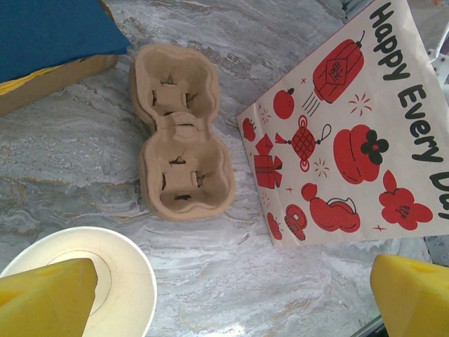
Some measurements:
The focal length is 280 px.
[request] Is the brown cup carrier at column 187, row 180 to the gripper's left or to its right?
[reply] Left.
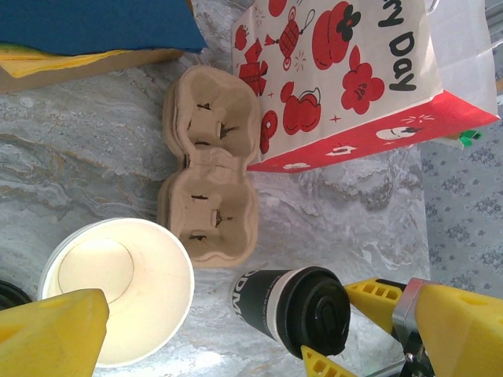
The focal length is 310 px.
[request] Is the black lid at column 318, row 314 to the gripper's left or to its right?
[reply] Right.
